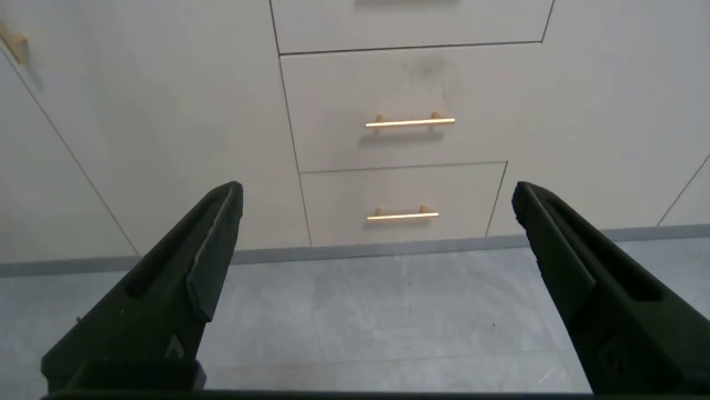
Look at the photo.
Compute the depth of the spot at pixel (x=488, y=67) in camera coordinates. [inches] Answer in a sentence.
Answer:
The z-distance from the camera to the spot at pixel (x=488, y=67) is 22.7in.
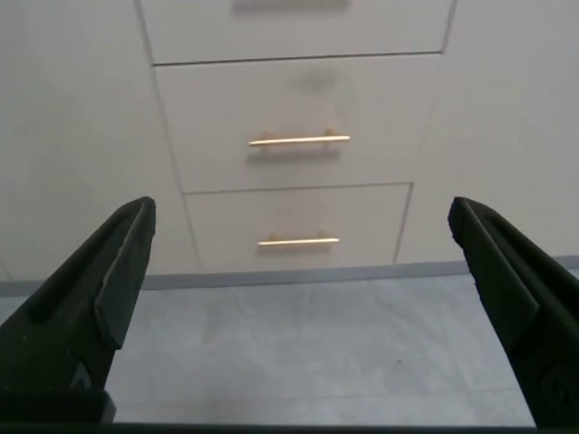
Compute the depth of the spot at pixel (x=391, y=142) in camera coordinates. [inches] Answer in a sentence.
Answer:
The z-distance from the camera to the spot at pixel (x=391, y=142) is 25.5in.
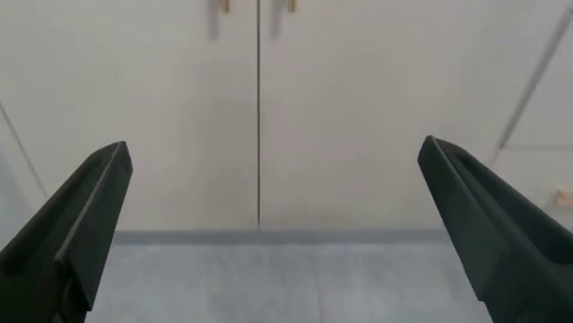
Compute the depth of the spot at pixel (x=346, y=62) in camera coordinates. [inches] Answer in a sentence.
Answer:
The z-distance from the camera to the spot at pixel (x=346, y=62) is 20.3in.
